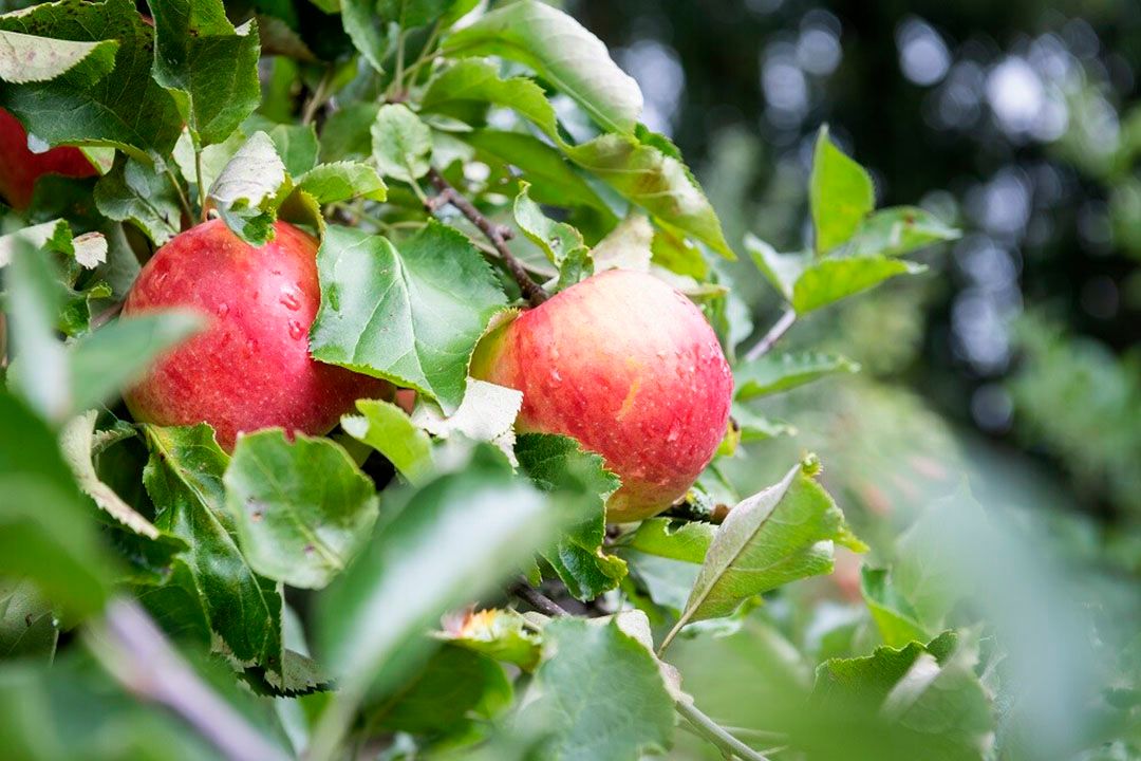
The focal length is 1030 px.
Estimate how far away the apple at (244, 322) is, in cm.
35.6
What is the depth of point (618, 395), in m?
0.385
